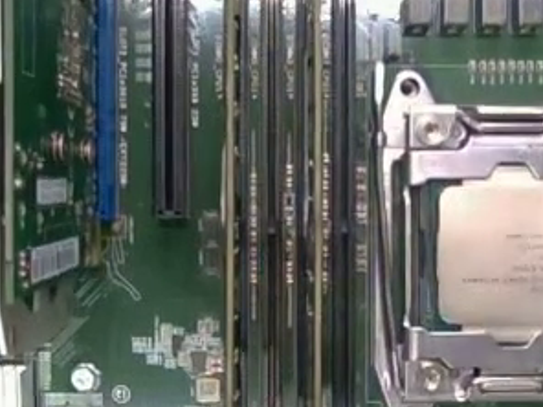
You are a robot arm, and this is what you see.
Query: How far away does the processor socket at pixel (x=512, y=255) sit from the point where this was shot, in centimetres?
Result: Around 20.1 cm.
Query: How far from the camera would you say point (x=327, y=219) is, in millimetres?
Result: Its depth is about 208 mm.
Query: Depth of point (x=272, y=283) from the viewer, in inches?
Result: Maybe 8.1 in.
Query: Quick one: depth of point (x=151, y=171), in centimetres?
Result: I'd say 20.8 cm.
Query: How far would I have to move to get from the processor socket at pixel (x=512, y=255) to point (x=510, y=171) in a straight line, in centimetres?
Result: I get 2.4 cm.
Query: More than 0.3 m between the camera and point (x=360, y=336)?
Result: no
